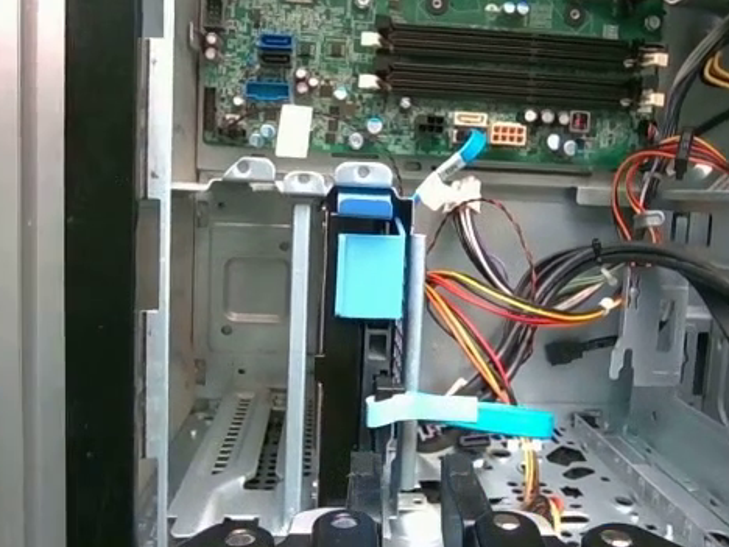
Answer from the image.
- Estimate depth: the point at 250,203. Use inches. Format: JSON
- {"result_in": 13.3}
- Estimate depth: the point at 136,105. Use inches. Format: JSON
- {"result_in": 6.5}
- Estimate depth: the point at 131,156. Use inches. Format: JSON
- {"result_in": 6.5}
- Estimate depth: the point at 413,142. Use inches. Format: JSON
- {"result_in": 12.7}
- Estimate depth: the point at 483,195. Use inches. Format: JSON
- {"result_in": 13.5}
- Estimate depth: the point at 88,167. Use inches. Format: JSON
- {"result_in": 6.5}
